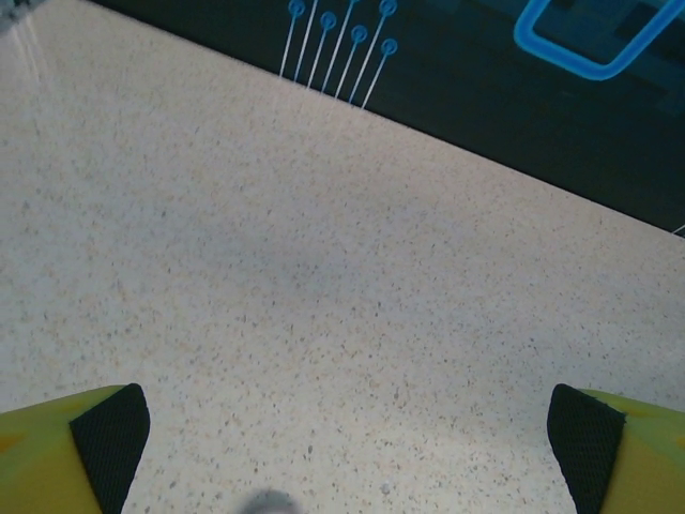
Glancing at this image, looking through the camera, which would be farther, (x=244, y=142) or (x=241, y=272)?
(x=244, y=142)

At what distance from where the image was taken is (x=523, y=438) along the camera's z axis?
368 mm

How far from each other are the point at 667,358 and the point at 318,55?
53.8 centimetres

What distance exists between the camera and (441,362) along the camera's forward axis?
0.381m

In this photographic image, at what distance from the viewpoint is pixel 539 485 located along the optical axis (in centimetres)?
34.9

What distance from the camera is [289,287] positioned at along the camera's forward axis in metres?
0.372

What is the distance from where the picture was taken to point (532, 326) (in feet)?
1.436

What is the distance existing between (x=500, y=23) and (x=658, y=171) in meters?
0.302

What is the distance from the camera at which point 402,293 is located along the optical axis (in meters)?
0.406

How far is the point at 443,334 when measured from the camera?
39.7 cm

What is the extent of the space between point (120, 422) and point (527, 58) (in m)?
0.513

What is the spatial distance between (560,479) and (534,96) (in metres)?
0.405

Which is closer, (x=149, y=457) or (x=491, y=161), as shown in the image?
(x=149, y=457)

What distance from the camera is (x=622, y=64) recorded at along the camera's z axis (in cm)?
44.4

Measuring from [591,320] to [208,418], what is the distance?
418 millimetres

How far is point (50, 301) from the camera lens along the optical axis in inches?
12.00

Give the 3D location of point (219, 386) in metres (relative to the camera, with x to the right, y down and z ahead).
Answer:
(-0.092, 0.097, 0.311)

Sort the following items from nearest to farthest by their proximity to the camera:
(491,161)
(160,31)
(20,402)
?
(20,402)
(160,31)
(491,161)

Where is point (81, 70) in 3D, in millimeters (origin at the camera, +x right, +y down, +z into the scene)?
(-269, -192, 425)

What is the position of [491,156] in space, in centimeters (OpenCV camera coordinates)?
(20.3, -13.5, 56.6)

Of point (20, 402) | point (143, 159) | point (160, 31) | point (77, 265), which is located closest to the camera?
point (20, 402)

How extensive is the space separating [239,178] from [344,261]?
135 millimetres

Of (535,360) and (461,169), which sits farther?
(461,169)
